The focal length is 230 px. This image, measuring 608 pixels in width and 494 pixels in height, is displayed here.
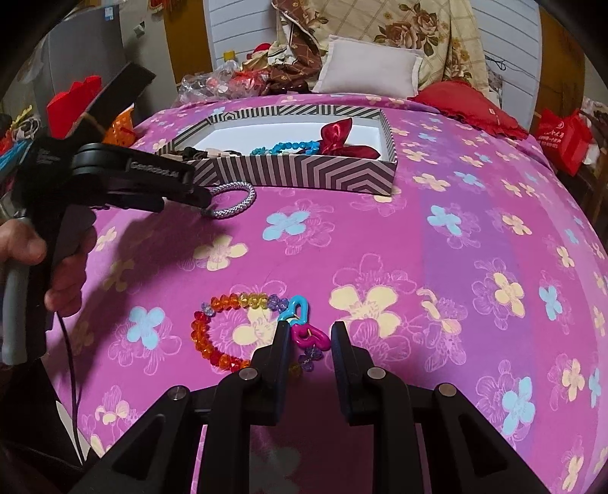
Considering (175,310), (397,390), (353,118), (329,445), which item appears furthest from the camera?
(353,118)

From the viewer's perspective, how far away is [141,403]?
0.338 feet

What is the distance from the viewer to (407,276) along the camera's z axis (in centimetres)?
15.3

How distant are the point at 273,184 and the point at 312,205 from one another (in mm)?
53

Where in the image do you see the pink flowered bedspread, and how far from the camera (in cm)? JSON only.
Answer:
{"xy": [418, 258], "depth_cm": 16.2}

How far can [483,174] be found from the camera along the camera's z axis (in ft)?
0.833

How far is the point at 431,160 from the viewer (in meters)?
0.268

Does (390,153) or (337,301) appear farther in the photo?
(390,153)

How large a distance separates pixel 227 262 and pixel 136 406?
0.416 ft

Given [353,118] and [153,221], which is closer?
[153,221]

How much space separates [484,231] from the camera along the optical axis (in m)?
0.178

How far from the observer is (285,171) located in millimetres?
211

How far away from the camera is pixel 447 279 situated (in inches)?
5.83

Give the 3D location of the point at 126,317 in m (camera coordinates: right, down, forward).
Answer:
(-0.143, 0.038, 0.143)

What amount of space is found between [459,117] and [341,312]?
0.677 m

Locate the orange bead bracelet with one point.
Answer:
[212,341]

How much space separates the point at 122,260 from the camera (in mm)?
183

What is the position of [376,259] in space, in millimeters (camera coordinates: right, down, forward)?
(50, -8, 164)

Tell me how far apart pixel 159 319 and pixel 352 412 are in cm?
14.4
